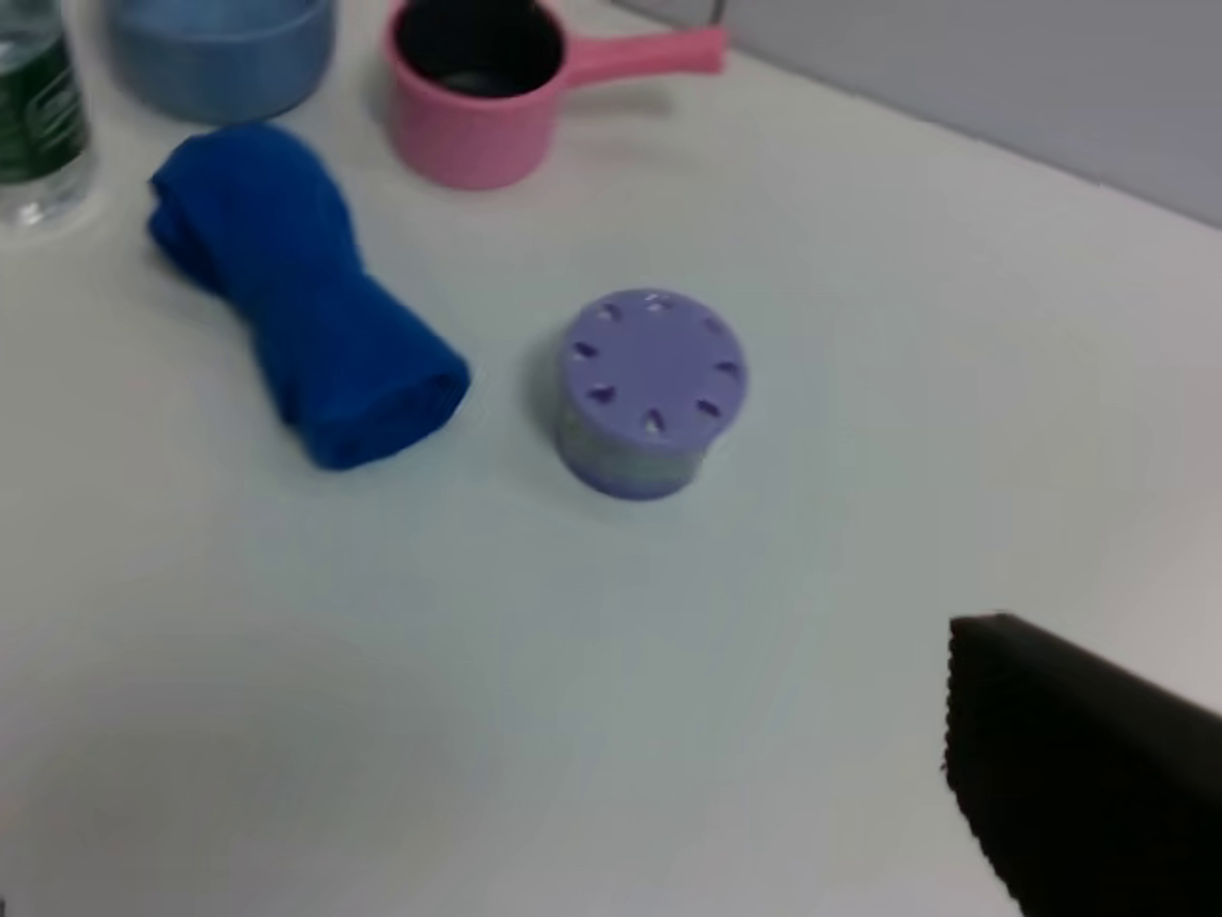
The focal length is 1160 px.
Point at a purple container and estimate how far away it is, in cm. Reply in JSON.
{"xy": [650, 392], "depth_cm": 42.1}
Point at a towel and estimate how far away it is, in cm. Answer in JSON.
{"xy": [296, 325], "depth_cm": 42.7}
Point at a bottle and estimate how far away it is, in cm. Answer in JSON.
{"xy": [35, 115], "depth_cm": 44.6}
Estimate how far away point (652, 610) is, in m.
0.429
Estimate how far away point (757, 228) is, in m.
0.554
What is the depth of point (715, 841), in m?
0.383
